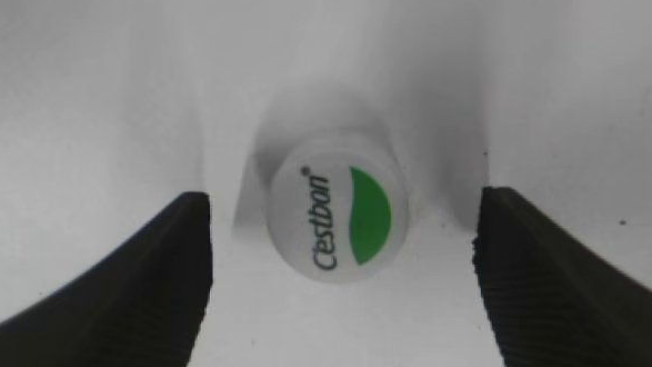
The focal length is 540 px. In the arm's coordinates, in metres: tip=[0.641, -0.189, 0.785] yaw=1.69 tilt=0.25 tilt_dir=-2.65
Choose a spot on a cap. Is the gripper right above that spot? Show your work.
Cap: at (339, 218)
Spot straight below the gripper: (346, 230)
Offset right in the picture ~ -0.001 m
Offset up in the picture ~ 0.007 m
Picture right, in the arm's axes = (cos(yaw), sin(yaw)) = (cos(1.69), sin(1.69)) = (-0.119, 0.993)
Picture up, in the arm's axes = (-sin(yaw), cos(yaw)) = (-0.993, -0.119)
Move = offset right * picture right + offset up * picture up = -0.001 * (-0.119, 0.993) + 0.007 * (-0.993, -0.119) = (-0.007, -0.002) m
New position = tip + move = (0.641, -0.189) + (-0.007, -0.002) = (0.634, -0.191) m
Distance to move = sqrt((-0.007)**2 + (-0.002)**2) = 0.007 m
Lined up (within 0.02 m)? 0.007 < 0.02, so yes
